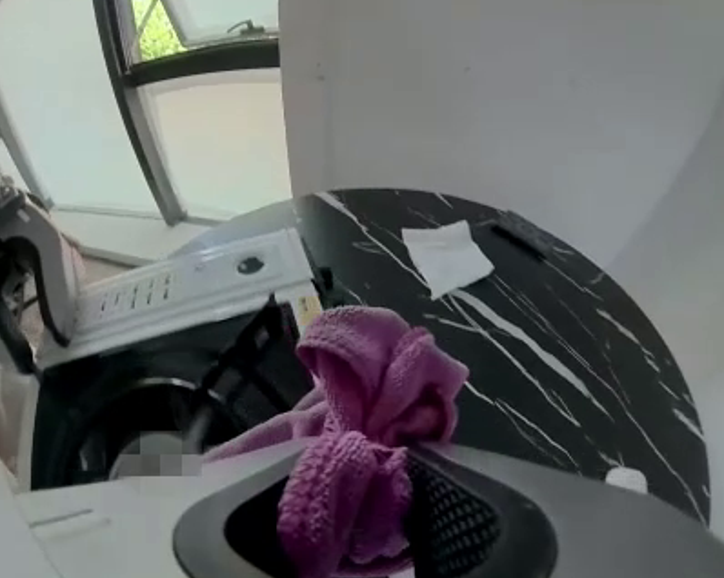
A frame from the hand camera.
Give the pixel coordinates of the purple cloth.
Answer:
364,408
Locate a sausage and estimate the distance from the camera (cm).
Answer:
I can't find the sausage in this picture.
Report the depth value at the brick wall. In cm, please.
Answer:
I don't see the brick wall anywhere in the frame.
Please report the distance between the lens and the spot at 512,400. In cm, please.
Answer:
23.6 cm or so.
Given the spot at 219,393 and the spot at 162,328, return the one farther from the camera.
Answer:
Probably the spot at 162,328.
